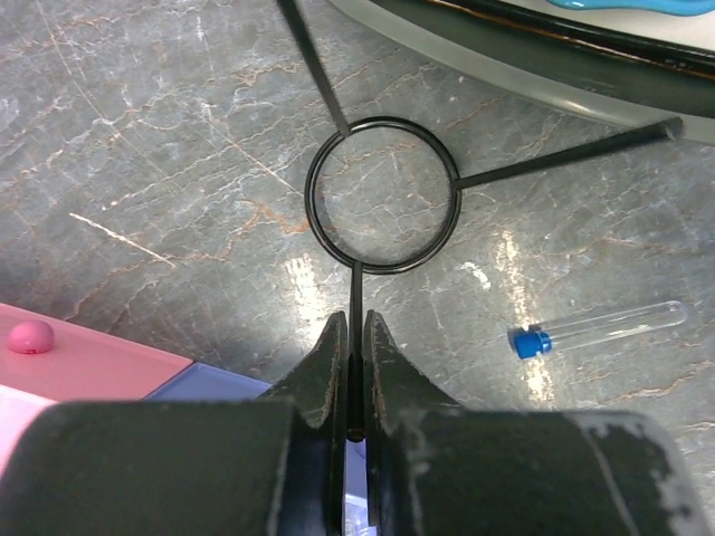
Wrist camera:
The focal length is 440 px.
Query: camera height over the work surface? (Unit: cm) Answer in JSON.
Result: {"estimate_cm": 23.9}
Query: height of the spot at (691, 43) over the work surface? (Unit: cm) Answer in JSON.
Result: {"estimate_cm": 3.4}
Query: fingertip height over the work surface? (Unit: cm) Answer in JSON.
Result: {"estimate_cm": 9.5}
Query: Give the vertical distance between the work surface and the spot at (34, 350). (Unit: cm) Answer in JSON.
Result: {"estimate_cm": 4.1}
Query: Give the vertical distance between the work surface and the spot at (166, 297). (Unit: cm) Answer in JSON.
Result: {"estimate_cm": 0.0}
